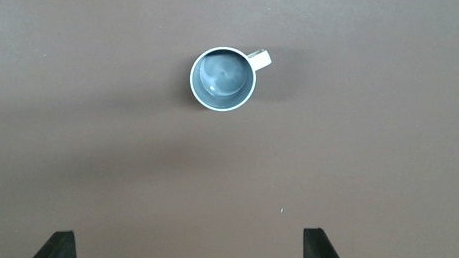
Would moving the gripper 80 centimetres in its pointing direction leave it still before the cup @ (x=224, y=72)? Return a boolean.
false
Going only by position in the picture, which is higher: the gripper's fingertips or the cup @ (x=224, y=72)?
the cup @ (x=224, y=72)
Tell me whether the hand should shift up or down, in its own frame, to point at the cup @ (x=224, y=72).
up
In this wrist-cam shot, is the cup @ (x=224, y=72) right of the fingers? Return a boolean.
true
